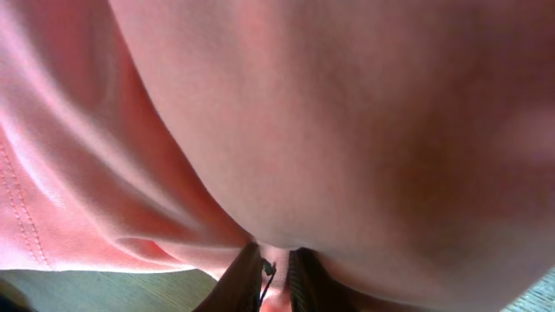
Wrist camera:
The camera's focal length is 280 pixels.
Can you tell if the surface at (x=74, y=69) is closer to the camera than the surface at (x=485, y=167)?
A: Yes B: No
B
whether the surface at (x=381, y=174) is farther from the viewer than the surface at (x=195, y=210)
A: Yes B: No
B
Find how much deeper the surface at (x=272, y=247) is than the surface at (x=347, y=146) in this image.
1.0 inches.
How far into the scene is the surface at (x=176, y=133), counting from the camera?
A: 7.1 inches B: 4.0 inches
B
